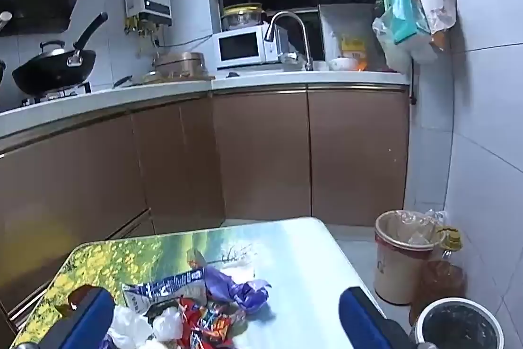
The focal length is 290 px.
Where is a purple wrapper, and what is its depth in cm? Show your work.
Position in the image: (250, 296)
Endpoints: (205, 283), (266, 299)
Size in pixels = √((266 - 205)² + (299 - 283)²) = 63 px
True size ≈ 9.0 cm
Distance = focal length · true size / size in pixels = 290 · 9.0 / 63 = 41.4 cm
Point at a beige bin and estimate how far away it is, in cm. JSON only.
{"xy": [400, 259], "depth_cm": 82.2}
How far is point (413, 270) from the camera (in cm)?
80.3
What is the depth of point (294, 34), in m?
1.639
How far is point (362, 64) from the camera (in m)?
1.182
